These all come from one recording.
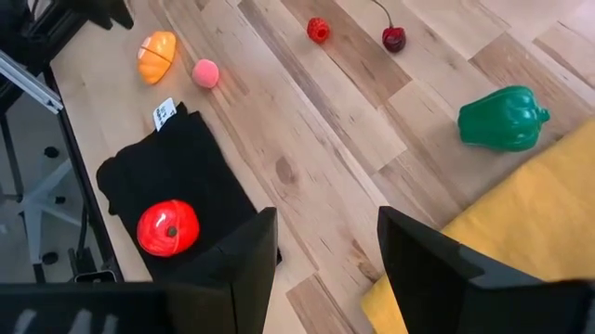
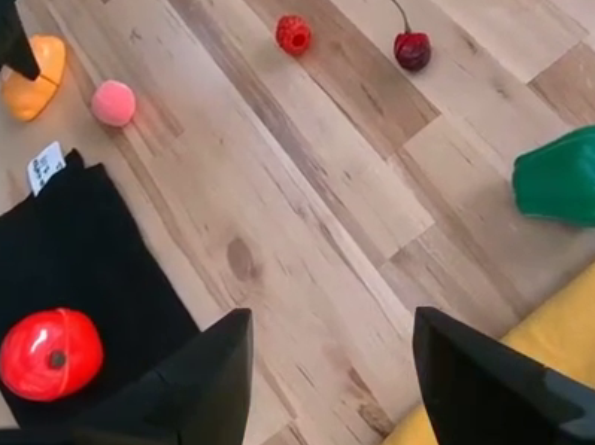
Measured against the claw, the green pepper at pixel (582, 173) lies right.
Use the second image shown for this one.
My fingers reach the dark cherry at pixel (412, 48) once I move 5.9 cm to the right, 6.5 cm up and 21.6 cm forward.
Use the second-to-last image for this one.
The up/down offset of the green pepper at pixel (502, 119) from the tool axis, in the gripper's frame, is 1.3 cm up.
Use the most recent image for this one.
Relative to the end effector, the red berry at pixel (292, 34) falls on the left.
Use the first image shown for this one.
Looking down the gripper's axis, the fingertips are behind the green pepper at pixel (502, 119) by 11.8 cm.
